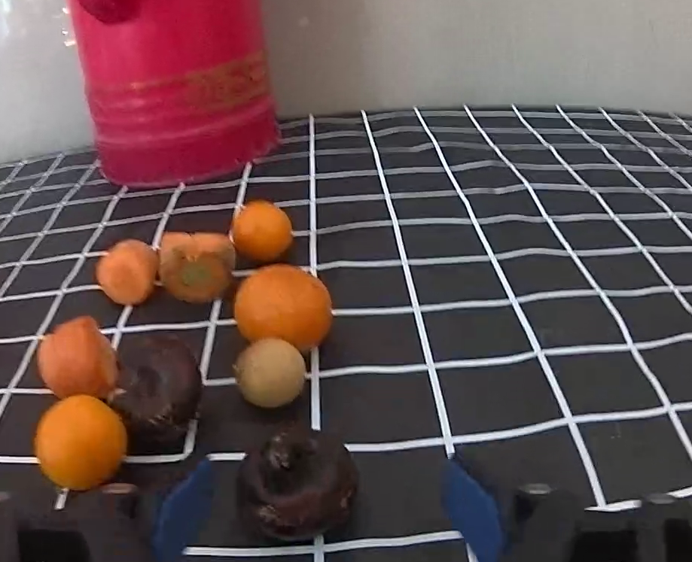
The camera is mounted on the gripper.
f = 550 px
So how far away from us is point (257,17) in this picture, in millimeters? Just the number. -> 380
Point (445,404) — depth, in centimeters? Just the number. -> 20.3
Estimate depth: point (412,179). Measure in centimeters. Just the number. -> 36.8
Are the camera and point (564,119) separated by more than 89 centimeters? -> no
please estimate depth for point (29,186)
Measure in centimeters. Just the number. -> 41.6
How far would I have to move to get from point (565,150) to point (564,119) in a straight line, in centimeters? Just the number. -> 8.3
